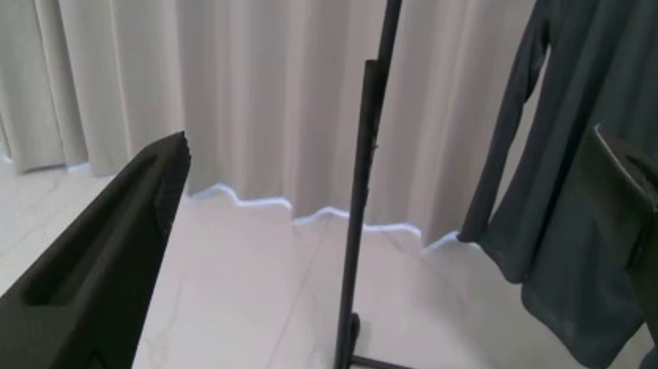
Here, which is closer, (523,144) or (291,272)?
(523,144)

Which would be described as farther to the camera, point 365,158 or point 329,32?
point 329,32

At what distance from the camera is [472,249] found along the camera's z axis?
1.57 meters

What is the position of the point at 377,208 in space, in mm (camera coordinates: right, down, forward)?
(158, 78, 1639)

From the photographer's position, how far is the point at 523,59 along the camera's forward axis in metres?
0.84

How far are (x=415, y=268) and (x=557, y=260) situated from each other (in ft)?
2.16

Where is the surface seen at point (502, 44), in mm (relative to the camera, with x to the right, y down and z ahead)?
(443, -356, 1273)

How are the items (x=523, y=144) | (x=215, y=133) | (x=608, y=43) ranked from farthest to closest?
(x=215, y=133) → (x=523, y=144) → (x=608, y=43)

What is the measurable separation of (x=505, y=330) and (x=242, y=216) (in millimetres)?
835

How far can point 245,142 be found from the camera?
158.7 cm

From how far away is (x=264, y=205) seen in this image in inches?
66.00

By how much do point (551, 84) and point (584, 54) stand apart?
0.08 meters

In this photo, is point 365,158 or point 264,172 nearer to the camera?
point 365,158

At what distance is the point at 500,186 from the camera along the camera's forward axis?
3.178 feet

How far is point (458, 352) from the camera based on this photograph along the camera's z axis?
1.25m

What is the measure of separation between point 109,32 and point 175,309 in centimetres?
80.4

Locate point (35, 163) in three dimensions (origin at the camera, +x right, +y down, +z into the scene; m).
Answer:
(-0.977, -0.072, 1.714)

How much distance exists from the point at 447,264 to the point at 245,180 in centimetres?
68.2

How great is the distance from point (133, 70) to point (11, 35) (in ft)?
1.26

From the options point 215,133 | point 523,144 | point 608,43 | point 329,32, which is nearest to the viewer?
point 608,43

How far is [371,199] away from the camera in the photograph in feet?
5.34

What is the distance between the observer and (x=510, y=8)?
1.23m

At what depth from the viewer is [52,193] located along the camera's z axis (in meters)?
1.62
